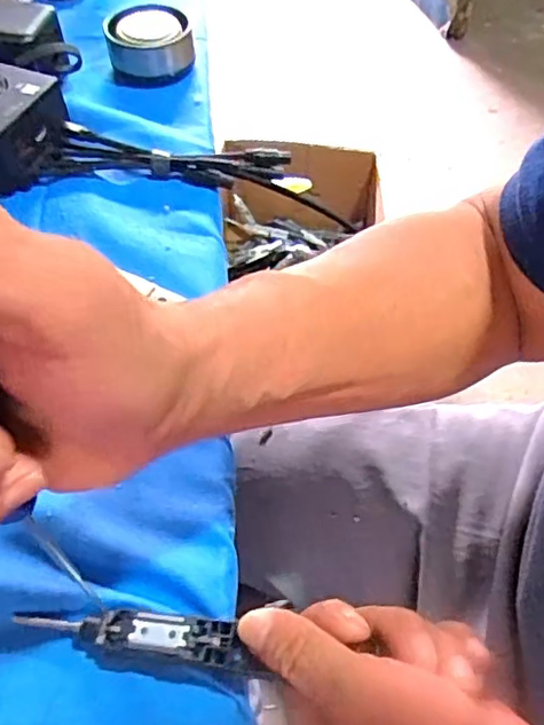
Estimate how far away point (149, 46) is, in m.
0.513
